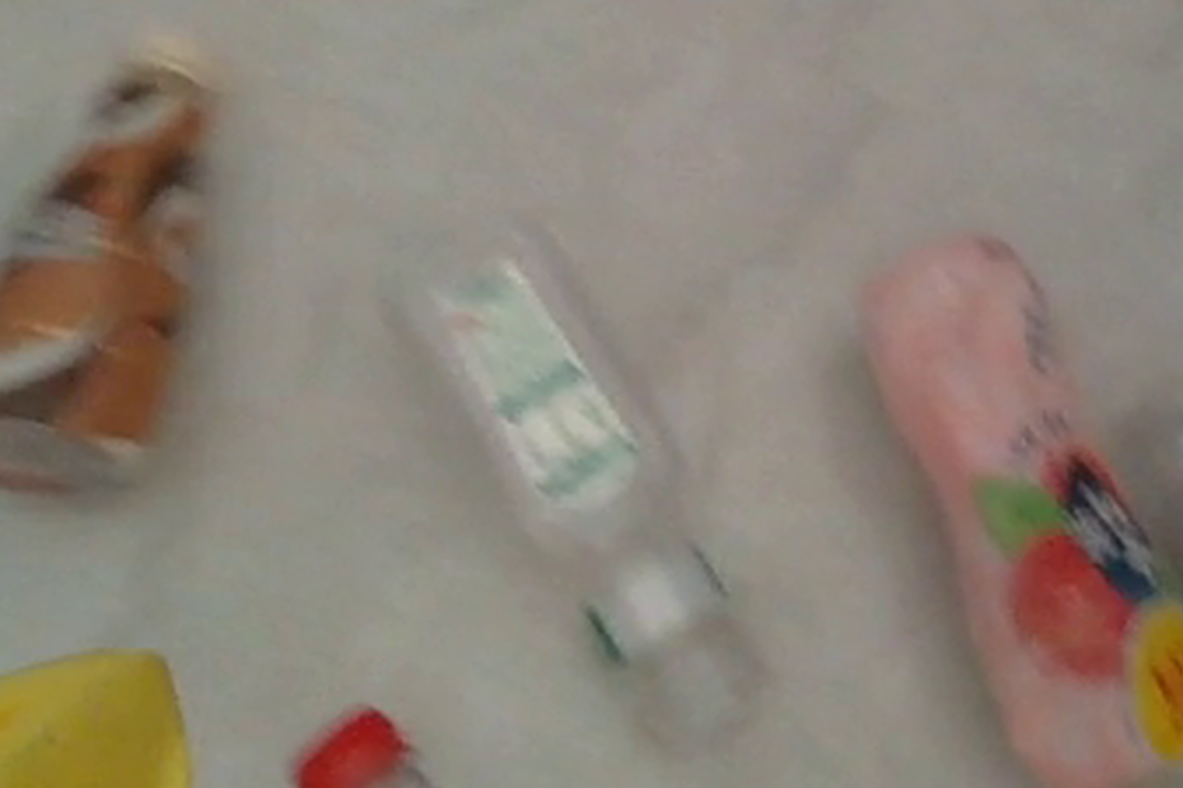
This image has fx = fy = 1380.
<question>A pointer held at the pink bottle at (1100,663) should indicate the plastic bottle at (579,443). Which way in the image does it aim horizontally, left or right?</question>
<answer>left</answer>
<question>Reading this photo right to left, which comes first, the pink bottle at (1100,663) or the plastic bottle at (579,443)?</question>
<answer>the pink bottle</answer>
